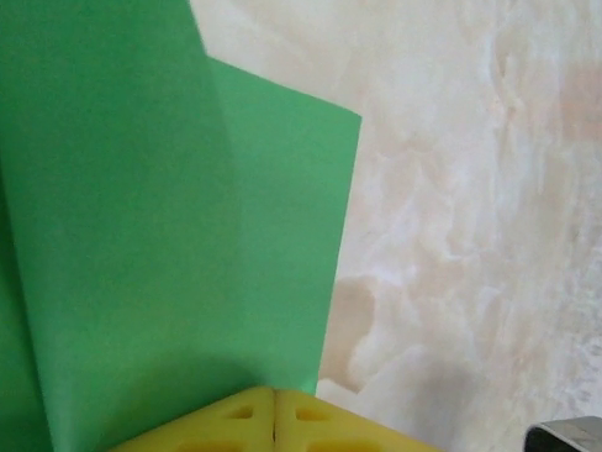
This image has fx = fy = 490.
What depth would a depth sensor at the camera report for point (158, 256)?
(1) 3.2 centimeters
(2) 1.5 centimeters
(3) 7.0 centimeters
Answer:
3
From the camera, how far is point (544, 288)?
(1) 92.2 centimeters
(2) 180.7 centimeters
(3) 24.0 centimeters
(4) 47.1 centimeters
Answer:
3
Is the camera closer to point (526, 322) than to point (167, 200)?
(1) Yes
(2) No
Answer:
2
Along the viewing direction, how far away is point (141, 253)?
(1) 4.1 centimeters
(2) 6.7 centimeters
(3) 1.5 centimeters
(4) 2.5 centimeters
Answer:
2
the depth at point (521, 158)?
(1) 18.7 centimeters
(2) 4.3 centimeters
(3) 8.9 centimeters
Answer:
1
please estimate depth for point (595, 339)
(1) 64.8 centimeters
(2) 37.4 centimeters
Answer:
2
